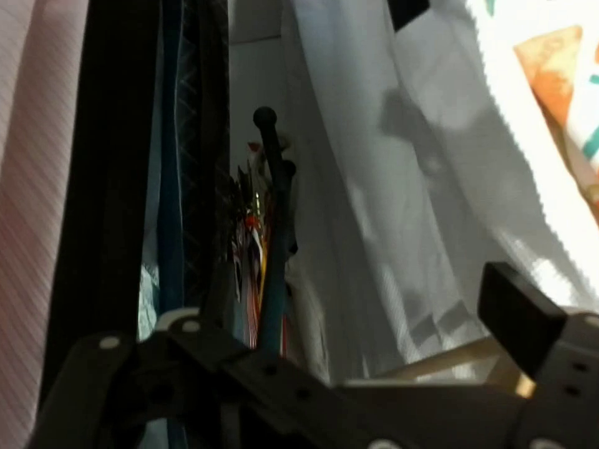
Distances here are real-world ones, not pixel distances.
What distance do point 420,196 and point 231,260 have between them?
0.917 feet

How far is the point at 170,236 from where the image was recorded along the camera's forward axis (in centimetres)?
27.1

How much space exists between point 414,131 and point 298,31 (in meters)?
0.223

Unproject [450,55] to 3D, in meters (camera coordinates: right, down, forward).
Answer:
(0.082, -0.092, 0.257)

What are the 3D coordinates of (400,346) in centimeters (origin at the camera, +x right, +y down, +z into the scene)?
(7.4, 9.0, 34.4)

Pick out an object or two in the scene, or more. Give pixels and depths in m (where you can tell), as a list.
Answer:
- wooden clothes hanger (448, 358)
- pale cloth (398, 219): 0.350 m
- dark neckties (114, 187)

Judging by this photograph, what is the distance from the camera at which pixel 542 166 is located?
22.2cm

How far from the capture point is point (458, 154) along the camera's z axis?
0.280m

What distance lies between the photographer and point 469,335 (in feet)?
0.970

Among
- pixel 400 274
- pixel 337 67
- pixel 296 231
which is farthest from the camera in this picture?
pixel 296 231

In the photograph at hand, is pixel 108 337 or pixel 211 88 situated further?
pixel 211 88

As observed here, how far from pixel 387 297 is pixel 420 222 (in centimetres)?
6.2

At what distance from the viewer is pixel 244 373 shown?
0.089 meters

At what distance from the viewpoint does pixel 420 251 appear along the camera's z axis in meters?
0.334

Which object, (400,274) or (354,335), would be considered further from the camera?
(354,335)

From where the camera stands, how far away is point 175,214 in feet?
0.911

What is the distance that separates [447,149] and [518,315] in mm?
167

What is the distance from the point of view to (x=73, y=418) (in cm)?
8.2
